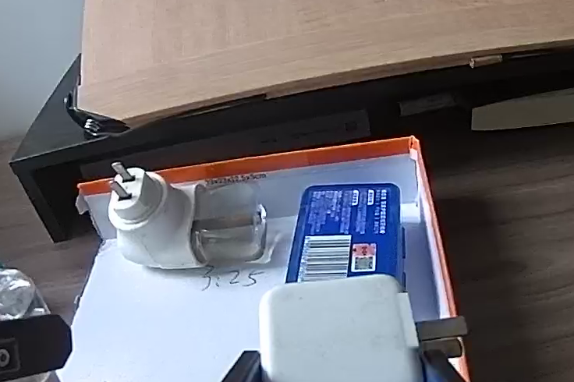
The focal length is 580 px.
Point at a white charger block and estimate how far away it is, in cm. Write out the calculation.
Pixel: (341, 359)
Edges: (262, 368), (419, 352)
Size in pixels = √((419 − 262)² + (368 − 352)²) = 158 px
True size ≈ 3.6 cm
Distance from the camera = focal length × true size / size in pixels = 580 × 3.6 / 158 = 13.2 cm
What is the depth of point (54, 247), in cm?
40.0
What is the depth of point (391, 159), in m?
0.351
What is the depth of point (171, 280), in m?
0.348
